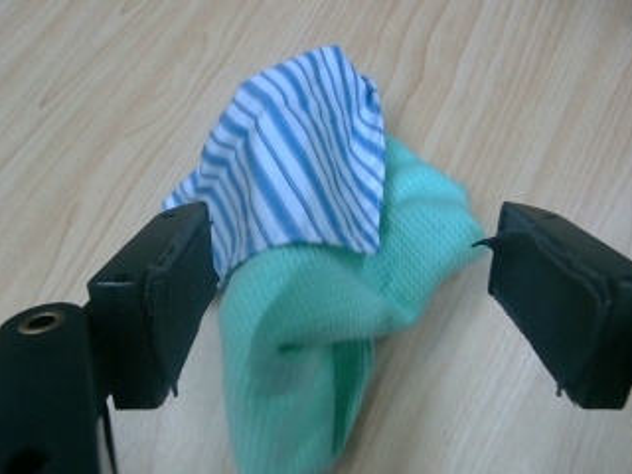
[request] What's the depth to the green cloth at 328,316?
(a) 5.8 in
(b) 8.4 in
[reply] (a) 5.8 in
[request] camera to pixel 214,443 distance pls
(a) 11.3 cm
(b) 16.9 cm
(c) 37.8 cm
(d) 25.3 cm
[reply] (b) 16.9 cm
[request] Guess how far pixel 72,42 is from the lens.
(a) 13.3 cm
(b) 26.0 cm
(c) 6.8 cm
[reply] (b) 26.0 cm
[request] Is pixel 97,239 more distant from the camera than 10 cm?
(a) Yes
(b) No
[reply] (a) Yes
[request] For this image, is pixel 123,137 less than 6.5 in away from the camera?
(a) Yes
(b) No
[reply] (b) No
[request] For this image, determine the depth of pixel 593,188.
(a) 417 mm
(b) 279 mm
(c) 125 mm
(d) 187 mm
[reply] (d) 187 mm
